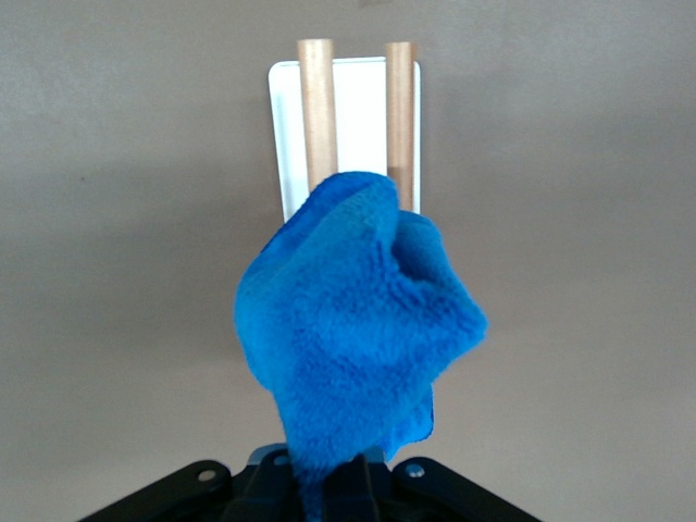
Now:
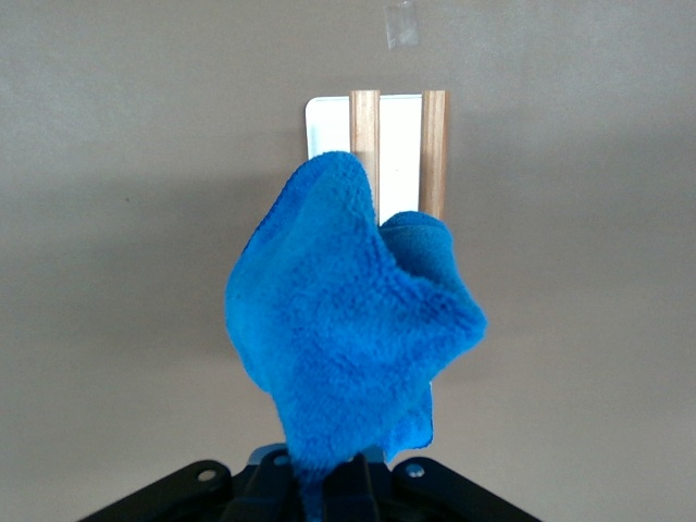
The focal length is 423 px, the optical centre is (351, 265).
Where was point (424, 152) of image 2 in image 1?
[390, 114]
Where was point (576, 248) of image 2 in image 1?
[565, 222]
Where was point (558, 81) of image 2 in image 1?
[543, 39]
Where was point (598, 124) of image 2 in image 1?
[587, 87]
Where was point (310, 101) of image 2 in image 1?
[273, 67]
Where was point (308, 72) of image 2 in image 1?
[270, 34]
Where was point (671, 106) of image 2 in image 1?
[666, 64]
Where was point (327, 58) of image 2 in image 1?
[291, 18]
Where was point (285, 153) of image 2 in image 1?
[250, 125]
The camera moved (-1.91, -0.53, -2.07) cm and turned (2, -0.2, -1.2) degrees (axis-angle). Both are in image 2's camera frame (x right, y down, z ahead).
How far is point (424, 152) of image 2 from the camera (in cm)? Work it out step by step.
Match in image 1: (390, 114)
Lens distortion: small
Corrected for the turn = (390, 114) rotated by (-2, 0.2, 1.2) degrees = (394, 131)
Disparity in x = 394 − 424 = -30 px
Pixels from centre = 394 − 351 = 43 px
Depth = (focal length × move right − pixels from centre × move ahead) / disparity = (423 × (-1.91) − 43 × (-2.07)) / (-30) = (-807.93 − (-89.01)) / (-30) = -718.92 / (-30) = 24.0 cm
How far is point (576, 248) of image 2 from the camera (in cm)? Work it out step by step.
Match in image 1: (565, 222)
Lens distortion: small
Corrected for the turn = (565, 222) rotated by (-2, 0.2, 1.2) degrees = (567, 241)
Disparity in x = 567 − 576 = -9 px, too small to triangulate
Depth ≈ 37.5 cm
